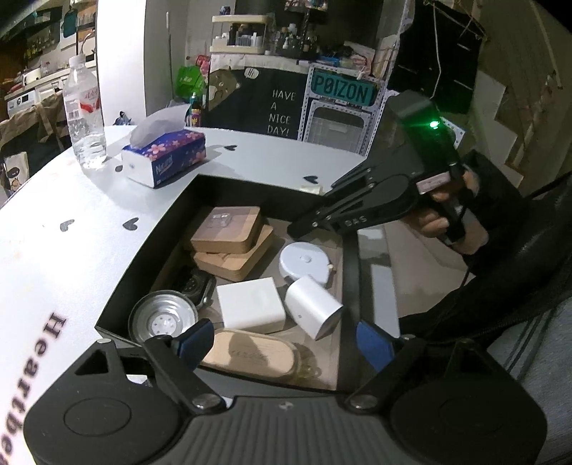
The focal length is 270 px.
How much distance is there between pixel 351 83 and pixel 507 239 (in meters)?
1.314

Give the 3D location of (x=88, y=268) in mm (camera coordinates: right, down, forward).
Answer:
(-223, 8, 243)

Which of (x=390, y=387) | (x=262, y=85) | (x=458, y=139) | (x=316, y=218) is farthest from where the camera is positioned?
(x=262, y=85)

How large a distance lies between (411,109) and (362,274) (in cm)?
18.5

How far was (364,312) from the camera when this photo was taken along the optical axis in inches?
10.15

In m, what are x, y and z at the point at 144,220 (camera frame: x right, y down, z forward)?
(-0.180, -0.051, 0.306)

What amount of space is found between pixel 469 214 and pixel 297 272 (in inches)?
7.60

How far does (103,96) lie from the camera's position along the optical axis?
1.249 metres

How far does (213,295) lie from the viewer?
245mm

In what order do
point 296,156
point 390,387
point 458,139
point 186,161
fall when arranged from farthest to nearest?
point 458,139
point 296,156
point 186,161
point 390,387

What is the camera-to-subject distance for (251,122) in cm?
145.3

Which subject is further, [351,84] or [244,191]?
[351,84]

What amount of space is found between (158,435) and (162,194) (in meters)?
0.361

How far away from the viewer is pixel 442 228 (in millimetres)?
232

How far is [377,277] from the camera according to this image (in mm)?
293

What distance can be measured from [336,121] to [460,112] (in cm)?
72.7

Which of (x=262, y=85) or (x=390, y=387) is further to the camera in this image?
(x=262, y=85)

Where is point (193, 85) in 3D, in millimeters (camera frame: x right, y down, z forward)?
(-618, -1172, 1429)

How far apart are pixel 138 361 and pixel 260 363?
100 millimetres

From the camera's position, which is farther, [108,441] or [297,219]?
[297,219]

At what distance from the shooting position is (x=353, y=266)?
0.222 m

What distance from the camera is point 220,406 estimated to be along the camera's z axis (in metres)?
0.059

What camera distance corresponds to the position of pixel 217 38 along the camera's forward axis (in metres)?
1.097
